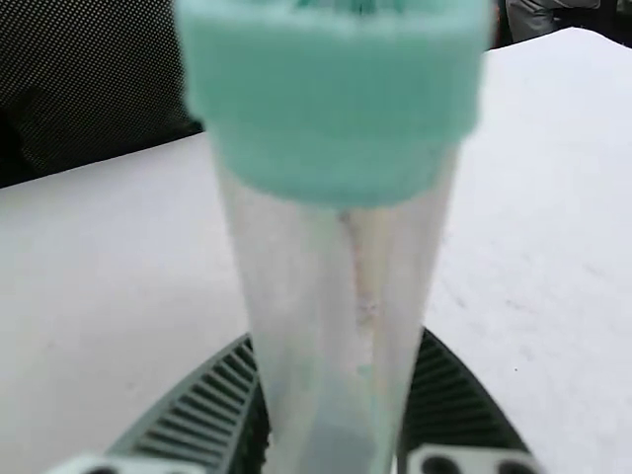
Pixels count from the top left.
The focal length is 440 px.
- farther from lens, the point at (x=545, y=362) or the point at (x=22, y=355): point at (x=22, y=355)
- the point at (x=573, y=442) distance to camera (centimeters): 20.8
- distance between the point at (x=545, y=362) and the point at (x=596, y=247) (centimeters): 10.0
